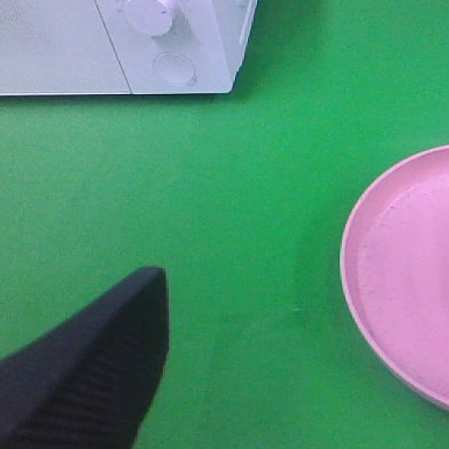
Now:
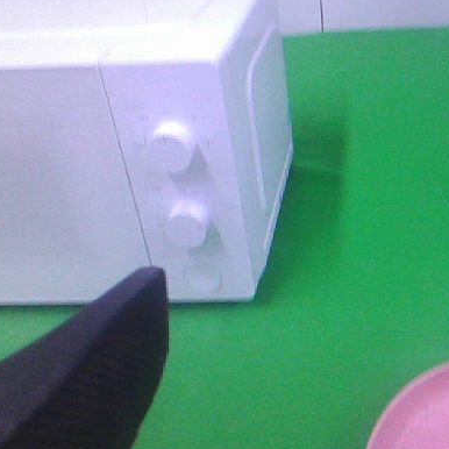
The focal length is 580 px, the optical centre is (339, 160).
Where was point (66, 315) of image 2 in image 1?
[34, 111]
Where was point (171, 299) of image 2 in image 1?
[142, 93]
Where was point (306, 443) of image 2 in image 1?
[288, 224]
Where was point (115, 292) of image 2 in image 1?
on the gripper
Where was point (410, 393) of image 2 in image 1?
[392, 178]
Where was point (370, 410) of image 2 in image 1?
[352, 194]
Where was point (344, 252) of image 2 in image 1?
[327, 50]
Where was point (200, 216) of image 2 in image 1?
[164, 0]
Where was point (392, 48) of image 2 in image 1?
out of view
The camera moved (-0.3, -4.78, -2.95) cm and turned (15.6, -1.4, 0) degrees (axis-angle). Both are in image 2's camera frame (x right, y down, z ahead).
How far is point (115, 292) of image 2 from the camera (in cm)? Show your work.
Match in image 1: it moves with the camera, so can't triangulate
Depth: about 9.8 cm
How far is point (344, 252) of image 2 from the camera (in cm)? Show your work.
Match in image 1: (327, 50)
Lens distortion: small
With the camera's turn undone = (327, 50) rotated by (-15.6, 1.4, 0) degrees = (341, 209)
Shift in y = 209 - 252 = -43 px
Pixels from centre = 209 - 160 = 49 px
Depth = (focal length * move down - pixels from centre * move ahead) / shift = (580 * (-4.78) - 49 * (-2.95)) / (-43) = (-2772.4 - (-144.55)) / (-43) = -2627.85 / (-43) = 61.1 cm
